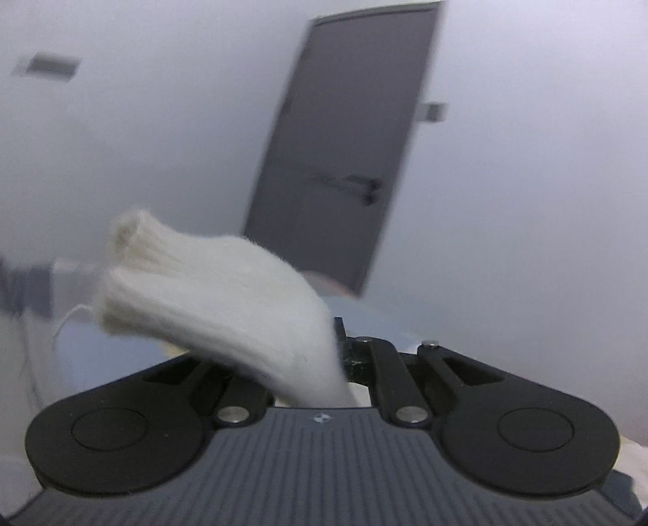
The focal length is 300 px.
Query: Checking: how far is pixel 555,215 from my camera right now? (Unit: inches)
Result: ~35.9 in
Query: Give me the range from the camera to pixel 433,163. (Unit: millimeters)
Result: ~1284 mm
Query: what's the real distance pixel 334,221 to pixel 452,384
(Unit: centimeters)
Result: ~164.3 cm
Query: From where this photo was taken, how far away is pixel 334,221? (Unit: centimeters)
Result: ~169.3 cm
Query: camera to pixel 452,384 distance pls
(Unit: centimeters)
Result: ~7.2 cm
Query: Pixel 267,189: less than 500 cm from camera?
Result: Yes
